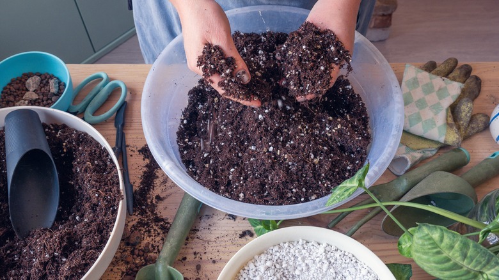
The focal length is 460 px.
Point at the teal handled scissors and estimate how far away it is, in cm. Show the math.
Location: (97, 98)
Opposite edges: (73, 114), (120, 80)
Span in the image = √((120 - 73)² + (114 - 80)²) = 58 px
Real span ≈ 9.6 cm
Depth = focal length × real span / span in the image = 460 × 9.6 / 58 = 76.1 cm
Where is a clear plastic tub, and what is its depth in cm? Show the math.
Location: (182, 80)
Opposite edges: (141, 115), (402, 103)
Span in the image = √((402 - 141)² + (115 - 103)²) = 261 px
Real span ≈ 39.6 cm
Depth = focal length × real span / span in the image = 460 × 39.6 / 261 = 69.8 cm
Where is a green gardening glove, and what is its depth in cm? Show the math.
Location: (437, 111)
Opposite edges: (401, 174), (464, 64)
Span in the image = √((464 - 401)² + (174 - 64)²) = 127 px
Real span ≈ 20.9 cm
Depth = focal length × real span / span in the image = 460 × 20.9 / 127 = 75.7 cm
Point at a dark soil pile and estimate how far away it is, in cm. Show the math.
Location: (271, 130)
Opposite edges: (183, 114), (367, 145)
Span in the image = √((367 - 183)² + (145 - 114)²) = 187 px
Real span ≈ 26.6 cm
Depth = focal length × real span / span in the image = 460 × 26.6 / 187 = 65.4 cm
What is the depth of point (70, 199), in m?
0.66
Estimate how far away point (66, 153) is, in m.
0.69
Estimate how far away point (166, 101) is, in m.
0.72
